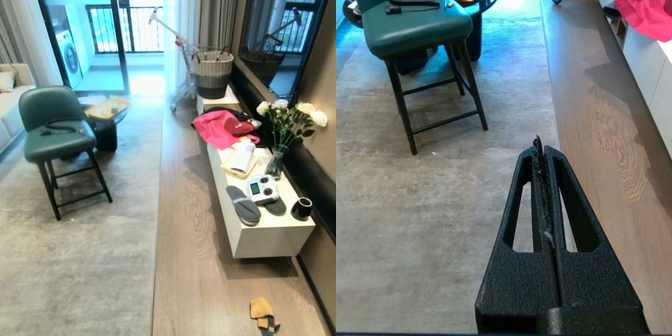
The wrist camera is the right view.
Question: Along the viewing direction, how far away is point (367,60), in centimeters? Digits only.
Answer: 229.7

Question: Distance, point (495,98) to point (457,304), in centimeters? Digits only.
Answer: 120.3

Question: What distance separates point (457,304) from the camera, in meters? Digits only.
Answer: 1.112

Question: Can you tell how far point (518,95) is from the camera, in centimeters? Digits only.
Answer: 190.2

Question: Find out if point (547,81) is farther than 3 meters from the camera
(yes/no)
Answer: no

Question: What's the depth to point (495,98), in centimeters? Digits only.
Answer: 189.4

